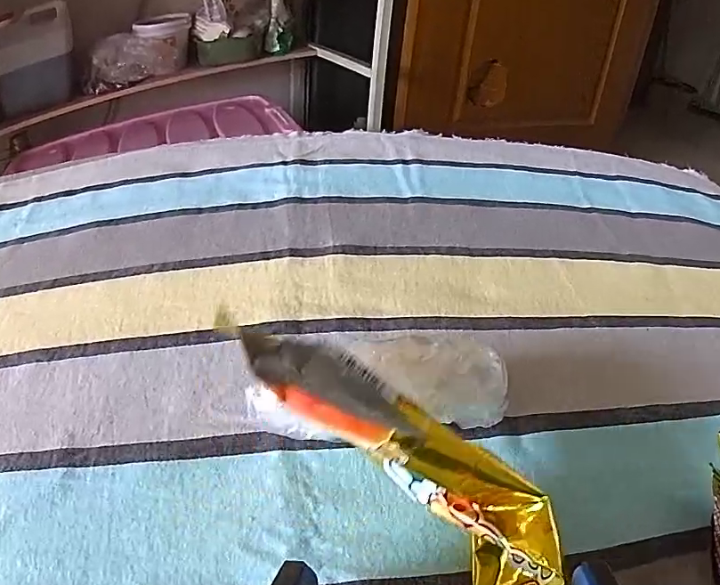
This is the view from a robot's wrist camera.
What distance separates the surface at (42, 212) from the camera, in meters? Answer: about 0.30 meters
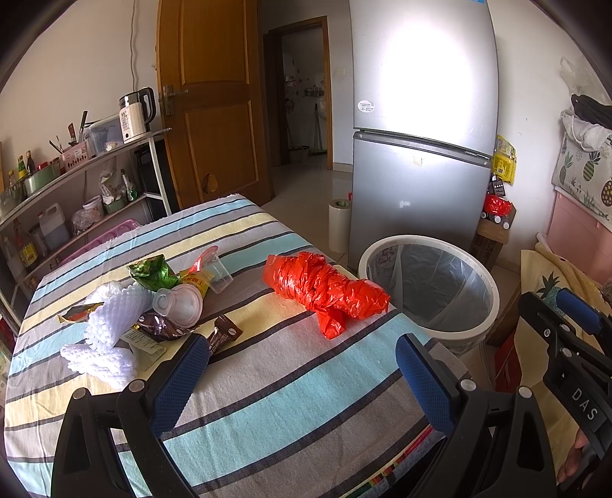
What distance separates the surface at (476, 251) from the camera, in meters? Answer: about 0.94 meters
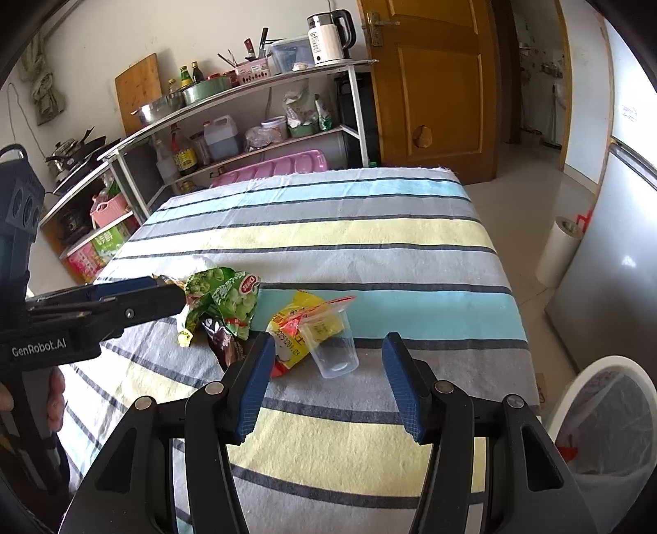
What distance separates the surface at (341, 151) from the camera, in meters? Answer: about 1.27 meters
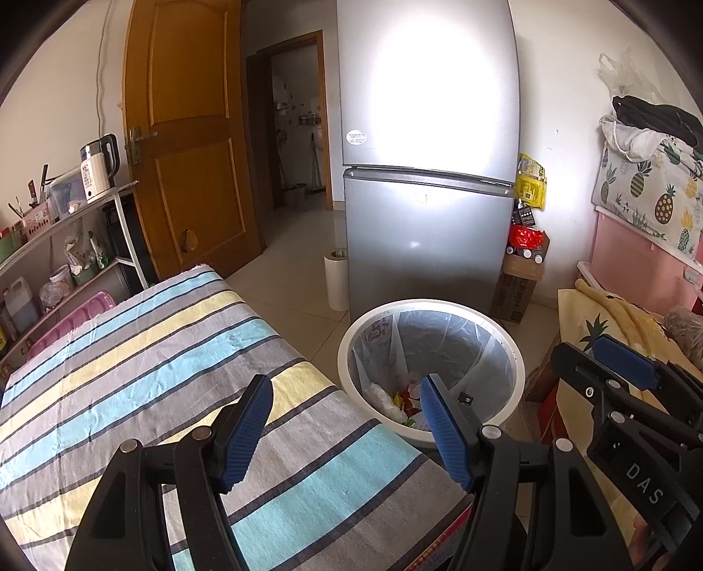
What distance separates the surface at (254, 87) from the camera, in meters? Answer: about 2.03 meters
